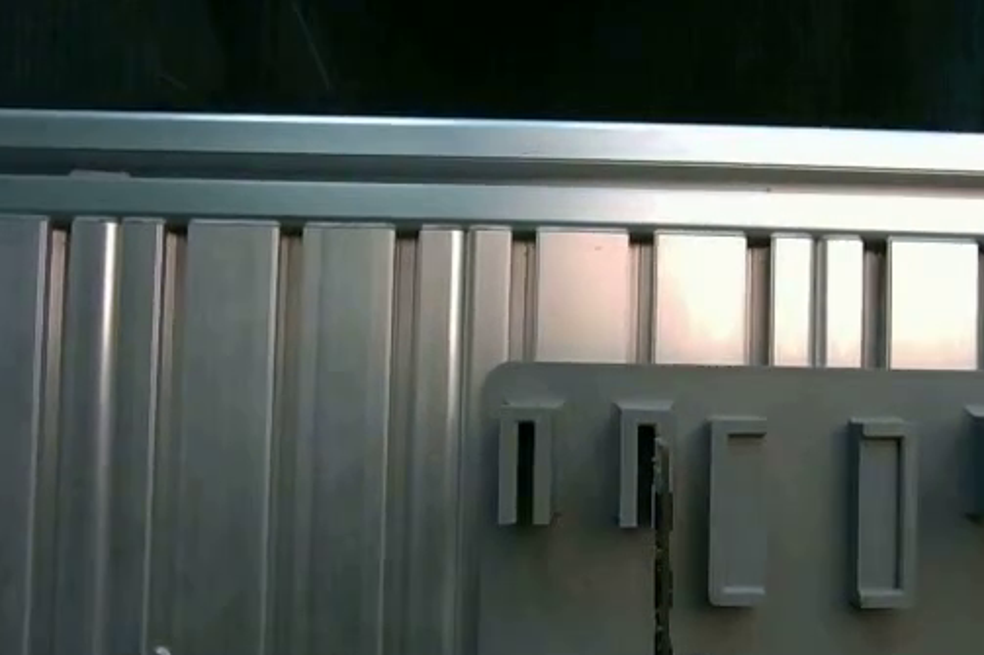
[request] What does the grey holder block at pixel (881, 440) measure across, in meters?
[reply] Around 0.020 m.
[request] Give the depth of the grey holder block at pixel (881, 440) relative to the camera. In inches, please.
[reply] Around 9.6 in.
